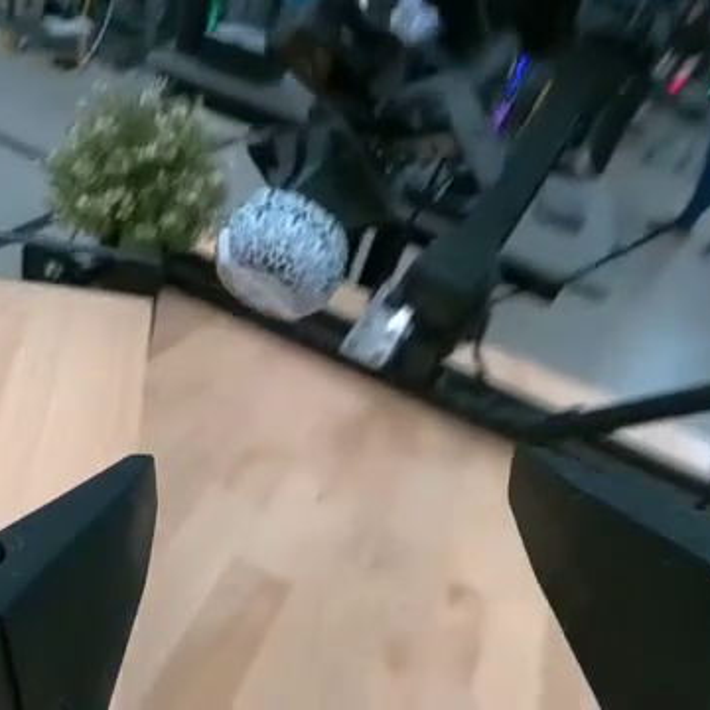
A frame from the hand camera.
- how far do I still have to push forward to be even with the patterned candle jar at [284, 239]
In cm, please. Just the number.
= 21.5
